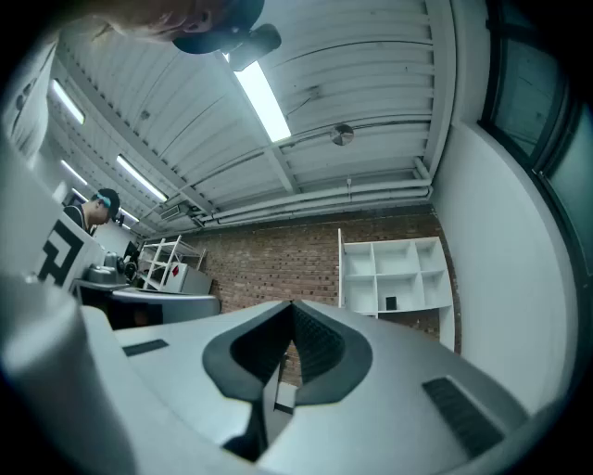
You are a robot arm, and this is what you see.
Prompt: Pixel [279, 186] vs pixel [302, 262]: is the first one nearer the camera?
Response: No

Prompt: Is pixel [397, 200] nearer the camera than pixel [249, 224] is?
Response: Yes

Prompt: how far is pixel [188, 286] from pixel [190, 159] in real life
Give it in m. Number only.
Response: 1.93

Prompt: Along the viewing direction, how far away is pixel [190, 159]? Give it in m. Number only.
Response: 1.72

